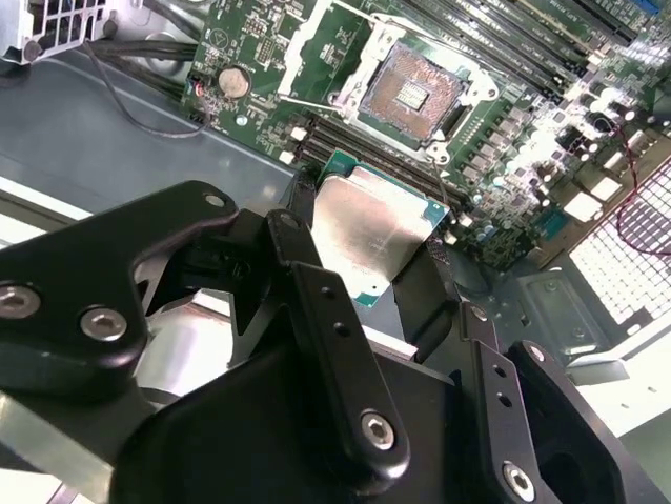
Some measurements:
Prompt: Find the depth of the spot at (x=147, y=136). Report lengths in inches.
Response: 10.4 inches

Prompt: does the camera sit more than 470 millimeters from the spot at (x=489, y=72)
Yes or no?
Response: No

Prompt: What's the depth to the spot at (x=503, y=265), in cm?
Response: 37.0 centimeters

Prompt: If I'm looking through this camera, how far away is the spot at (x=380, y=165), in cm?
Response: 31.9 centimeters

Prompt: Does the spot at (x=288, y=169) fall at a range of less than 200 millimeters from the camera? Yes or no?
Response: No

